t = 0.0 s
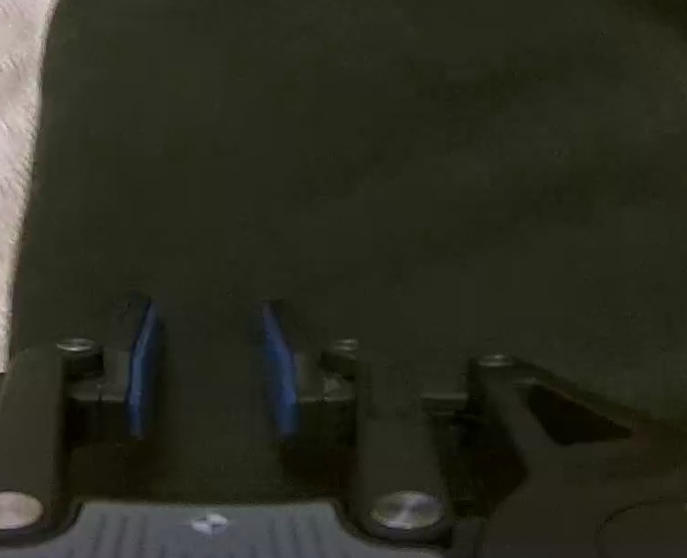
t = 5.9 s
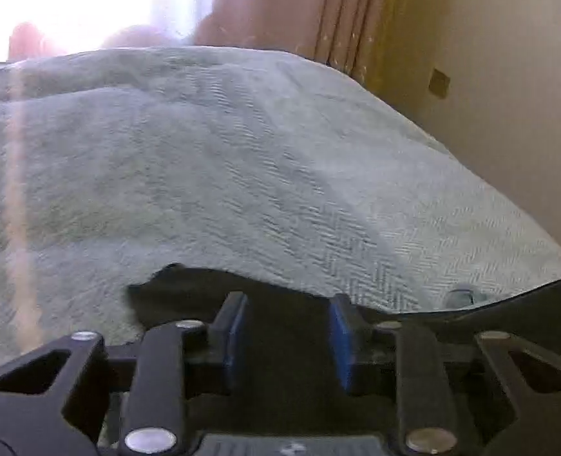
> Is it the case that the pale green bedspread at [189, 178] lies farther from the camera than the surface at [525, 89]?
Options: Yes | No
No
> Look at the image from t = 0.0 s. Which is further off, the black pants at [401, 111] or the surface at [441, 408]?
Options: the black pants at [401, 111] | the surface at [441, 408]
the black pants at [401, 111]
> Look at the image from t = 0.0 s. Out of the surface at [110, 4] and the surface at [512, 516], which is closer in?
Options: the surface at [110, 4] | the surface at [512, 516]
the surface at [512, 516]
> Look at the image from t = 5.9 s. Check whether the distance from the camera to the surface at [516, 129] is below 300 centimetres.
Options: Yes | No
Yes
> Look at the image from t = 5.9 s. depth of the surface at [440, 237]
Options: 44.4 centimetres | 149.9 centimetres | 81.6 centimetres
44.4 centimetres
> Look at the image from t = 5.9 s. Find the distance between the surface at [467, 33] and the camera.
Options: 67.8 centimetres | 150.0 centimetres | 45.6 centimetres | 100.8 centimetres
150.0 centimetres
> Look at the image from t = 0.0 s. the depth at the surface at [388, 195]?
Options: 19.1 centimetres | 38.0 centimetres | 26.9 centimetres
19.1 centimetres
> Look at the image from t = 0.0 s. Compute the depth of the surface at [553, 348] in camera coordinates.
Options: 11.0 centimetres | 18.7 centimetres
18.7 centimetres
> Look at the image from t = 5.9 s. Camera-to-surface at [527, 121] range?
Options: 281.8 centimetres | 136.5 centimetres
136.5 centimetres
